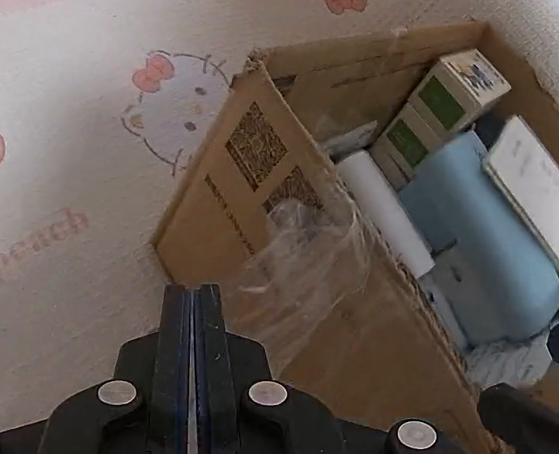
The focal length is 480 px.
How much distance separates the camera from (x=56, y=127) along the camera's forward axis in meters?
0.354

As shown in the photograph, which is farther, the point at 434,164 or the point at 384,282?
the point at 434,164

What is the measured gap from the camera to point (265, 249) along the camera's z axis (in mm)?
226

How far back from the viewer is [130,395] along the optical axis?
7.8 centimetres

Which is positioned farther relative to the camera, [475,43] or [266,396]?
[475,43]

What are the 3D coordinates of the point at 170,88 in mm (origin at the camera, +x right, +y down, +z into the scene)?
(-100, -130, 425)

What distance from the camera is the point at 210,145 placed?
0.236 m

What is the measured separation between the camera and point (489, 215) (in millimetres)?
323

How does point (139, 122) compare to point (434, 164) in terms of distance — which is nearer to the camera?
point (434, 164)

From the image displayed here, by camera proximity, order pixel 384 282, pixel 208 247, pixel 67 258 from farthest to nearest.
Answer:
1. pixel 67 258
2. pixel 208 247
3. pixel 384 282

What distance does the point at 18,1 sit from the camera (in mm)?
382

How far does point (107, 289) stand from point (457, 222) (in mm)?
256

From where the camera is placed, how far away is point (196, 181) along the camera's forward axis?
258 millimetres

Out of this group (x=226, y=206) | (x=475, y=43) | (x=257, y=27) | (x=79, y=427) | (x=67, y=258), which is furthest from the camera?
(x=257, y=27)

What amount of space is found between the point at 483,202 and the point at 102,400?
0.310m

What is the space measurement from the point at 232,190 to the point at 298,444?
0.172m

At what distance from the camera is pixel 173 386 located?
0.083 m

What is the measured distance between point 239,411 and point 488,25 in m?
0.409

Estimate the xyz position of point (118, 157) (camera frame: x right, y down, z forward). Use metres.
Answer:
(-0.131, -0.056, 0.370)

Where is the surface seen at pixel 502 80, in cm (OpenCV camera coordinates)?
(19.9, -11.9, 36.9)

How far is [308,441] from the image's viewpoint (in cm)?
7.2

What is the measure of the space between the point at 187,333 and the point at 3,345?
0.235 m

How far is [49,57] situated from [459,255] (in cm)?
38.7
